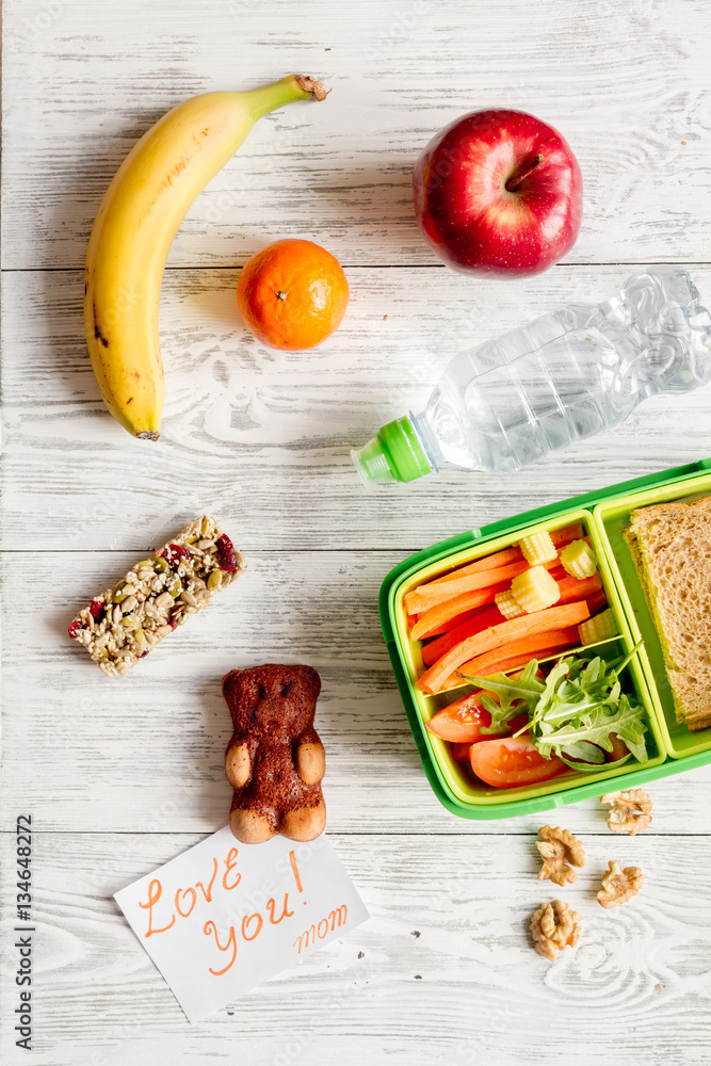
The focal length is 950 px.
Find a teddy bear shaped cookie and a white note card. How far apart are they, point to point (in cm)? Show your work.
Teddy bear shaped cookie: at (275, 753), depth ≈ 43.8 cm
White note card: at (238, 914), depth ≈ 45.4 cm
Offset across the image ≈ 8.3 cm
Depth offset = 45.4 − 43.8 = 1.6 cm
Straight-line distance = √(offset across the image² + depth offset²) = √(8.3² + 1.6²) = 8.5 cm
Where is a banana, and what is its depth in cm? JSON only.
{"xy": [151, 238], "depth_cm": 42.8}
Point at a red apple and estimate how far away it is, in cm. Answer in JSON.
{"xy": [498, 194], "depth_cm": 40.6}
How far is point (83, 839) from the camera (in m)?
0.462
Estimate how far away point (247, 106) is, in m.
0.433
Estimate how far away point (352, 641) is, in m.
0.459
